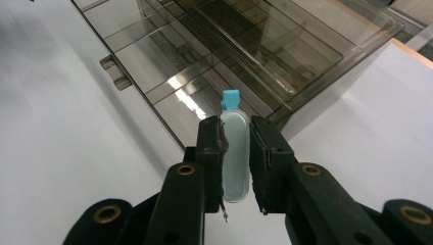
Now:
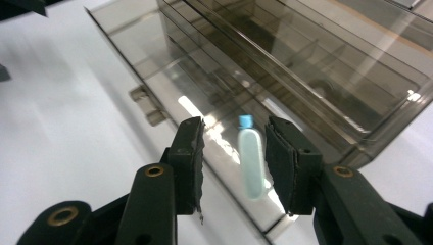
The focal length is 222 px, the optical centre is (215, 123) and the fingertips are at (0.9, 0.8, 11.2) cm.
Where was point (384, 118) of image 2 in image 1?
[309, 82]
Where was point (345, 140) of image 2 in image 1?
[276, 100]
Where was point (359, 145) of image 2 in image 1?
[286, 103]
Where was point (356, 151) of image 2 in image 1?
[283, 107]
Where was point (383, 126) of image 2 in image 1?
[308, 88]
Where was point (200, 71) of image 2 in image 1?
[170, 46]
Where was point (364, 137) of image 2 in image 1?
[291, 97]
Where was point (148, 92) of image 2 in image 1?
[117, 61]
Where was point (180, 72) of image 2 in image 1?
[152, 45]
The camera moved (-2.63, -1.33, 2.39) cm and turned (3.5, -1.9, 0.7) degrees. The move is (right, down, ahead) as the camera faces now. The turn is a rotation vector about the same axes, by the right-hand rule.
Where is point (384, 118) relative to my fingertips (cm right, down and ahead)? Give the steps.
Same point in image 1: (309, 82)
Lens distortion: small
With the camera's turn undone = (309, 82) rotated by (-3.5, 1.9, -0.7) degrees = (316, 94)
Parallax in x = 316 - 384 = -68 px
Pixels from centre = 316 - 215 = 101 px
Depth = (focal length * move right - pixels from centre * move ahead) / parallax = (222 * (-2.63) - 101 * 2.39) / (-68) = (-583.86 - 241.39) / (-68) = -825.25 / (-68) = 12.1 cm
Right of the camera = (x - centre x) * depth / focal length = (384 - 215) * 12.1 / 222 = 9.2 cm
Down from the camera = (y - centre y) * depth / focal length = (118 - 123) * 12.1 / 222 = -0.3 cm
Offset = (right, down, depth) - fingertips = (9.2, -0.3, 12.1) - (0.9, 0.8, 11.2) = (8.3, -1.1, 0.9) cm
Between the fingers? no
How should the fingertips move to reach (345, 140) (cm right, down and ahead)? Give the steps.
Same point in image 1: (276, 100)
Lens distortion: small
With the camera's turn undone = (276, 100) rotated by (-3.5, 1.9, -0.7) degrees = (283, 113)
Parallax in x = 283 - 345 = -62 px
Pixels from centre = 283 - 215 = 68 px
Depth = (focal length * move right - pixels from centre * move ahead) / parallax = (222 * (-2.63) - 68 * 2.39) / (-62) = (-583.86 - 162.52) / (-62) = -746.38 / (-62) = 12.0 cm
Right of the camera = (x - centre x) * depth / focal length = (345 - 215) * 12.0 / 222 = 7.0 cm
Down from the camera = (y - centre y) * depth / focal length = (140 - 123) * 12.0 / 222 = 0.9 cm
Offset = (right, down, depth) - fingertips = (7.0, 0.9, 12.0) - (0.9, 0.8, 11.2) = (6.1, 0.1, 0.8) cm
Between the fingers? no
